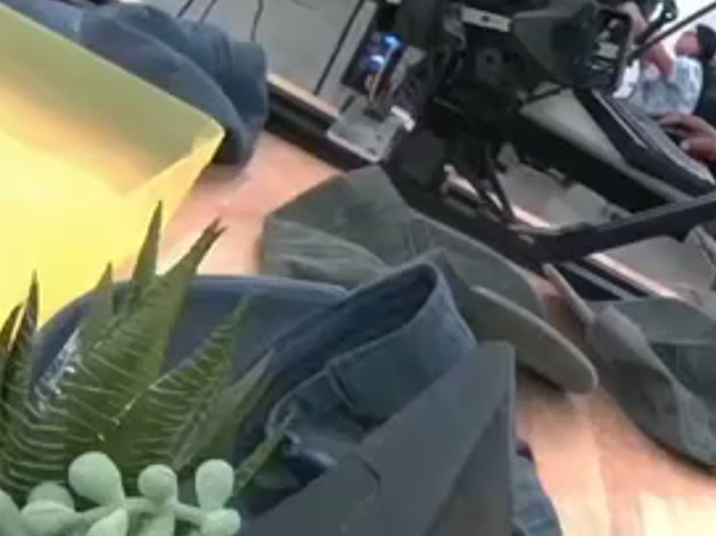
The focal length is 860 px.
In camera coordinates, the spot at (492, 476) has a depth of 8.6 centimetres.
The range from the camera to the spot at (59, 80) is 52.7 centimetres.
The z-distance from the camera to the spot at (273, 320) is 39.9 centimetres.
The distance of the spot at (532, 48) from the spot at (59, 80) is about 28.2 centimetres.
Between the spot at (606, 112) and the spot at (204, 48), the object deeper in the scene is the spot at (606, 112).
